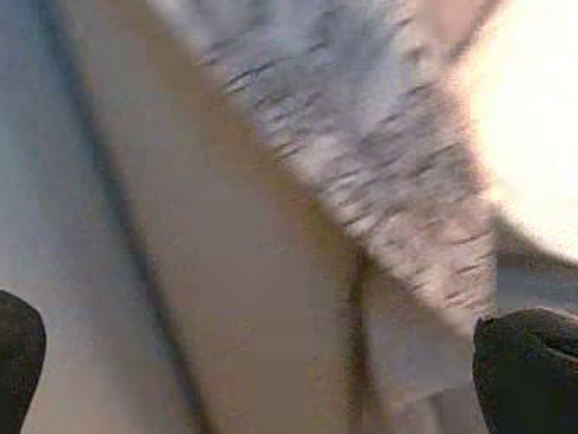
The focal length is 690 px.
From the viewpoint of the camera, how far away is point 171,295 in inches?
20.96

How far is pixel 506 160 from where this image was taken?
1.600 ft

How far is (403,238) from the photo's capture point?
14.96 inches

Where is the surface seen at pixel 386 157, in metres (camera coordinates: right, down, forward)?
(0.050, -0.030, 0.368)

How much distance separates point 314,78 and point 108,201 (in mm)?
198

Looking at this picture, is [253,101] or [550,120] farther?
[550,120]

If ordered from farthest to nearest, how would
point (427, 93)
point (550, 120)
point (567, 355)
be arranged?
1. point (550, 120)
2. point (427, 93)
3. point (567, 355)

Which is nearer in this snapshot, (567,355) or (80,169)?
(567,355)

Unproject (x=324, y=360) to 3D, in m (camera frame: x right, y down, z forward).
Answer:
(0.026, 0.108, 0.512)

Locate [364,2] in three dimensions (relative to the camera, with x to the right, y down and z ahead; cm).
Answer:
(3.7, -10.6, 35.9)

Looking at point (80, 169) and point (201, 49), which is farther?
point (80, 169)

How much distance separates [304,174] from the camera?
34.2 cm

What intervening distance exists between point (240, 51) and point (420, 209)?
136 mm

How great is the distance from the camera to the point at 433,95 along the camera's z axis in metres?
0.389

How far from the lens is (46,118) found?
40.9cm

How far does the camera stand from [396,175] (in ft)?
1.223

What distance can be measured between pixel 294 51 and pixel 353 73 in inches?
1.51

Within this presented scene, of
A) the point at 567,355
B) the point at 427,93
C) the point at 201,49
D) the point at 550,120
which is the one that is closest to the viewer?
the point at 567,355

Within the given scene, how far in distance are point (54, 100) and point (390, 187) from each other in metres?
0.208

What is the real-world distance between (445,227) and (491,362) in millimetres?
306

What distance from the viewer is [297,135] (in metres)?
0.335

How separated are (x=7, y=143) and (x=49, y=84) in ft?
0.162

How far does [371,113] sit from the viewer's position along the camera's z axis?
0.363m
